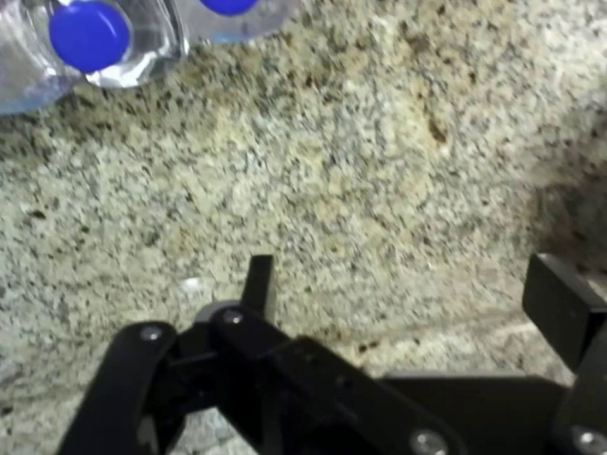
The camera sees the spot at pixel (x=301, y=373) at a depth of 3.5 inches.
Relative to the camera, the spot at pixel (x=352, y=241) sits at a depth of 19.0 inches.
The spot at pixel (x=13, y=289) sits 19.1 inches from the camera.
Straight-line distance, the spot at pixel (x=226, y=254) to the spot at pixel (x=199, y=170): 3.8 inches.
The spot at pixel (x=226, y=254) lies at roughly 19.0 inches from the camera.
